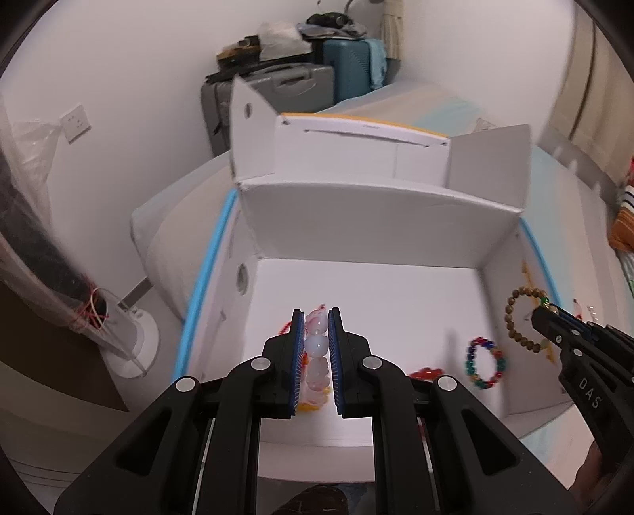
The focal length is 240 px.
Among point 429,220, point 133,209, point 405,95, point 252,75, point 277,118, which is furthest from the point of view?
point 405,95

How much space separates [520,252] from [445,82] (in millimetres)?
1168

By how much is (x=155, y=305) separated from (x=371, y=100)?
1181mm

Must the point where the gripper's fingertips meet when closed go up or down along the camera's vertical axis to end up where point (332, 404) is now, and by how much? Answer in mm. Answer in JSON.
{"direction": "down", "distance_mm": 111}

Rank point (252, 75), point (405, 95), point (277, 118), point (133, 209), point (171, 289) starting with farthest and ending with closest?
point (405, 95) → point (133, 209) → point (252, 75) → point (277, 118) → point (171, 289)

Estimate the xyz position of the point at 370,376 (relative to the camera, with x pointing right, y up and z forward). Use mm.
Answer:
(17, -36, 68)

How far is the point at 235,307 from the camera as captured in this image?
9.29 inches

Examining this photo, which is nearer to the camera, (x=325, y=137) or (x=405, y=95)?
(x=325, y=137)

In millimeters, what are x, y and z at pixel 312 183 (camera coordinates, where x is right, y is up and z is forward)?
(-3, 74, 224)

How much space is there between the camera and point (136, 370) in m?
0.671

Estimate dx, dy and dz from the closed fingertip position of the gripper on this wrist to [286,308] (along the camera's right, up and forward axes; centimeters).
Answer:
(-3.4, -2.1, 15.1)

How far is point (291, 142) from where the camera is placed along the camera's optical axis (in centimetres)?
41.4

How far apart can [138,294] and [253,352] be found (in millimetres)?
949

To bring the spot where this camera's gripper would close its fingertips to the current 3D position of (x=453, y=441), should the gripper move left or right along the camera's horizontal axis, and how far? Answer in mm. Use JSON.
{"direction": "right", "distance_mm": 33}

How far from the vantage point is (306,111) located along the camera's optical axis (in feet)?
2.505

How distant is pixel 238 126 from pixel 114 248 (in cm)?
83.5

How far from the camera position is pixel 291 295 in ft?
0.954

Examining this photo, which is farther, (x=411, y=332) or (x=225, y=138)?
(x=225, y=138)

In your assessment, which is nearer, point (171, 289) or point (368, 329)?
point (368, 329)

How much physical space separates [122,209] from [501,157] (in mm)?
1045

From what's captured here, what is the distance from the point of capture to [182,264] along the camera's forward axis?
1.081ft

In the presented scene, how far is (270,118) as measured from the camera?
35.1cm

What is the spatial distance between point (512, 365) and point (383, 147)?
418mm

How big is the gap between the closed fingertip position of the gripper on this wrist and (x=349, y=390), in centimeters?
6.6

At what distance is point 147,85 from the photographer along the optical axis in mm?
479

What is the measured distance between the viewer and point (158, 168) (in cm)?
70.0

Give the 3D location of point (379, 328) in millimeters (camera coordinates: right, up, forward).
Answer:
(74, -77, 266)
